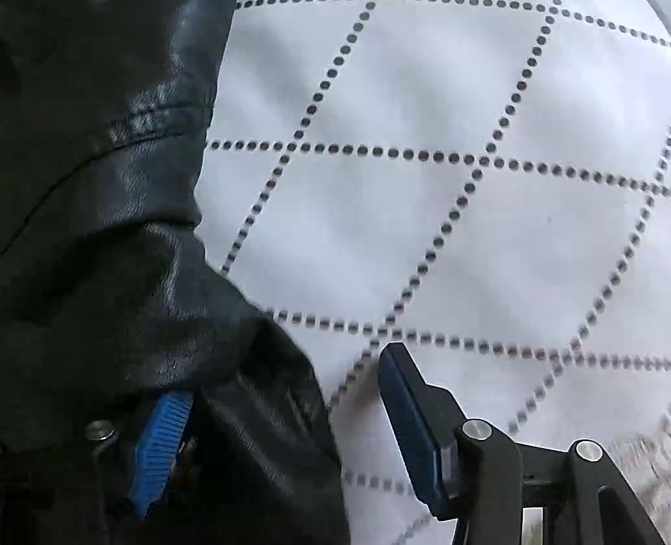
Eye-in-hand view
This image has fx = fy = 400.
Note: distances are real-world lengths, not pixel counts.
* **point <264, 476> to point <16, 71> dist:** 16.0cm
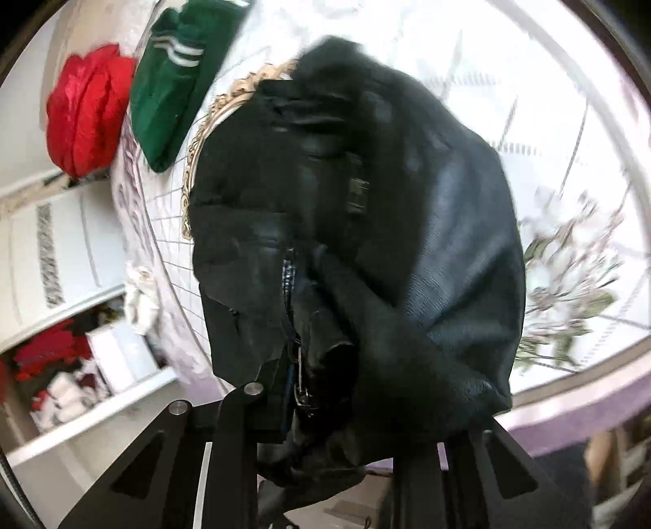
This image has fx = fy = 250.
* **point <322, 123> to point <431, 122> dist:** 8.7cm
